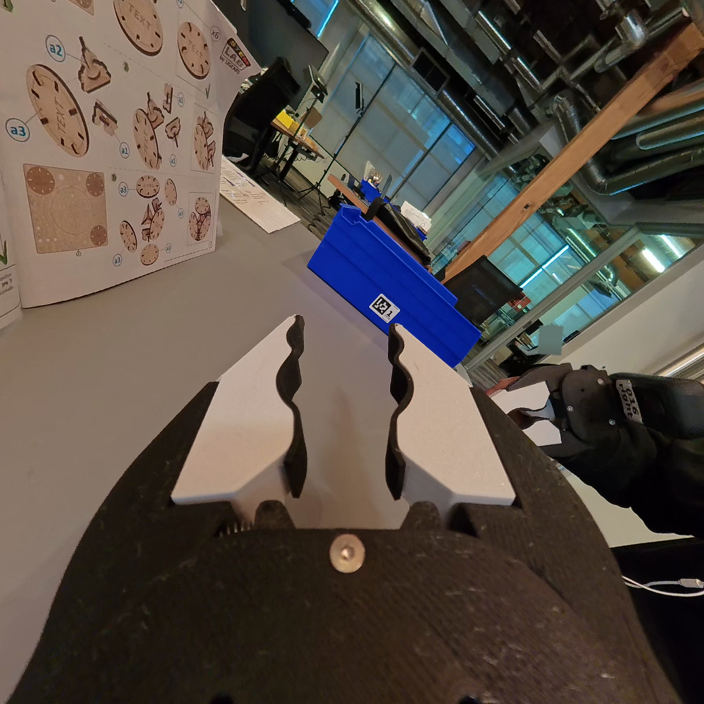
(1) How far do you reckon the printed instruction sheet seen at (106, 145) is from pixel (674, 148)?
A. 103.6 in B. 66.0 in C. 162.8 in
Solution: C
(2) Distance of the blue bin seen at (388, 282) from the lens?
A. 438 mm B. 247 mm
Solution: A
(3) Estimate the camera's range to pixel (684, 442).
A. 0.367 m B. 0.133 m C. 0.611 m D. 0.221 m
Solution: A
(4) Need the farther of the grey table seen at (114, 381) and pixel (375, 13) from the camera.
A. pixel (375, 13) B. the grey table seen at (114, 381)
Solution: A
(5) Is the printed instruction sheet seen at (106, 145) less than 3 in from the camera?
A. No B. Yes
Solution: A
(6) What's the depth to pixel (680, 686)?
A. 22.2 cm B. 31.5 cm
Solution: A
